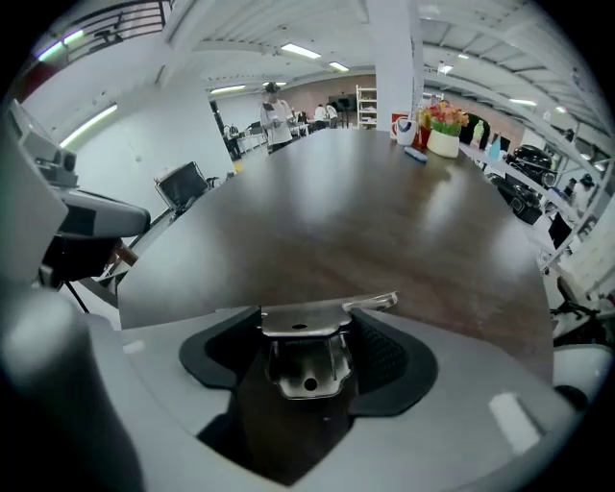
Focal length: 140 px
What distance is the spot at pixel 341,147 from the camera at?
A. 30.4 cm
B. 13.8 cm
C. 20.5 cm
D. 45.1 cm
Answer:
D
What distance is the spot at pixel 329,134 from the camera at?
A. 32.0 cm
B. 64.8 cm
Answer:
B
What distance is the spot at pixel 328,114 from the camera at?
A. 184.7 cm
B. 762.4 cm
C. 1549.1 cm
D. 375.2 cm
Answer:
D
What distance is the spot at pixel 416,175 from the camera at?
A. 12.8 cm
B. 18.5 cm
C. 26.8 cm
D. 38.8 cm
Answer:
C
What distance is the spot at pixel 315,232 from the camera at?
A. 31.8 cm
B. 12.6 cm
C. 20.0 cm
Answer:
C
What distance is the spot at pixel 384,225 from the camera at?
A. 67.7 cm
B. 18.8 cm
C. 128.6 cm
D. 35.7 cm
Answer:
B
